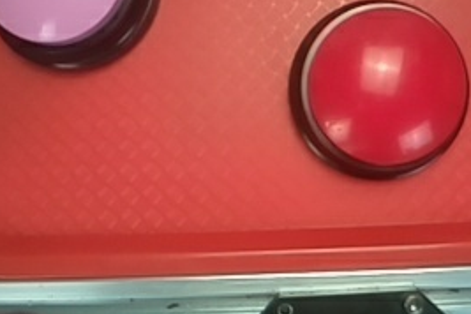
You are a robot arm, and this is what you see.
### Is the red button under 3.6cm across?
Nope.

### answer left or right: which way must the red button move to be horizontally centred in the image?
Left.

